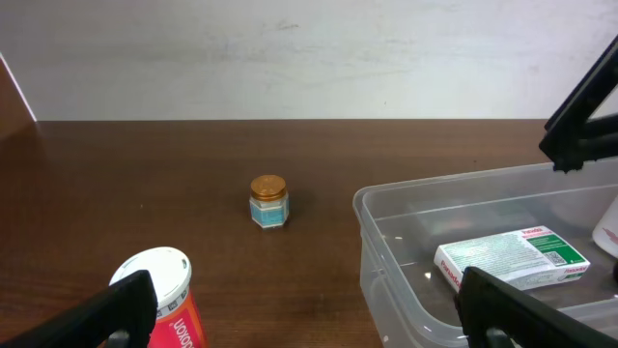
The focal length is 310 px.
### If the photo were a map with north at the top, would the white cap at (x=164, y=260) be north of the gold-lidded Tiger Balm jar?
No.

### With one ping from a sonar on the camera, would it pick up the echo off the white cap at (x=164, y=260) after the one off the gold-lidded Tiger Balm jar?
No.

### The white cap at (x=164, y=260) would fall on which page of a book spread, left or right, if the image is printed as-is?
Left.

### In standard pixel coordinates, does the white cap at (x=164, y=260) have a smaller x-coordinate than the gold-lidded Tiger Balm jar?
Yes.

### Would the gold-lidded Tiger Balm jar lead if the white cap at (x=164, y=260) and the gold-lidded Tiger Balm jar got reeled in toward the camera together?
No.

